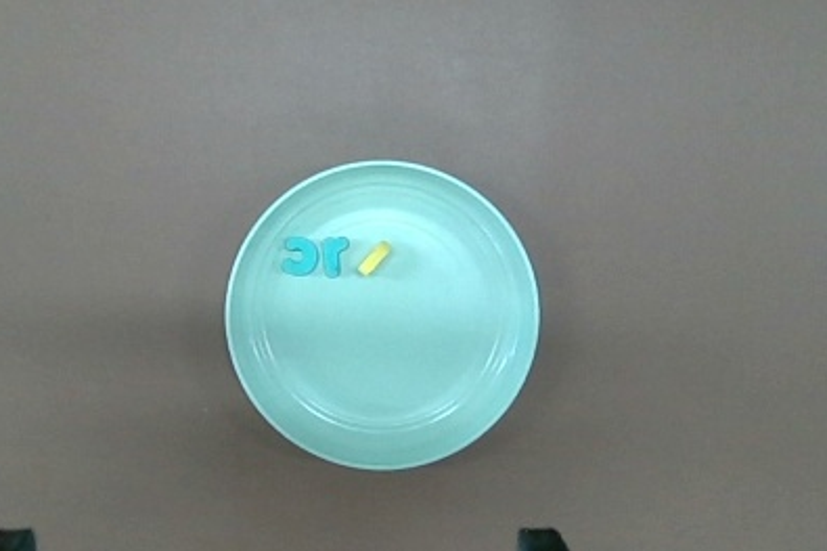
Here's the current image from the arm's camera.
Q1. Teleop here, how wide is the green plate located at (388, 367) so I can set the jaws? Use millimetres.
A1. 197 mm

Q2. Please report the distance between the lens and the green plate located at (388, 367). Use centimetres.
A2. 53.3 cm

